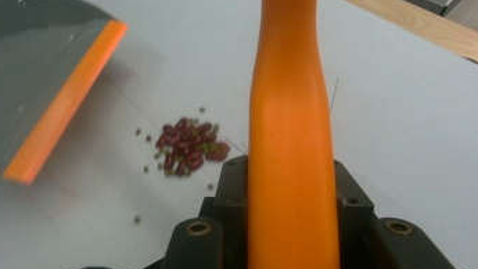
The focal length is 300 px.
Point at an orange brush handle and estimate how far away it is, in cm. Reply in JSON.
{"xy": [293, 240], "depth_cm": 7.2}
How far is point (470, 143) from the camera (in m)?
0.264
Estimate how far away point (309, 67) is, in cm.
8.9
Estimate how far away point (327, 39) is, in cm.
34.3
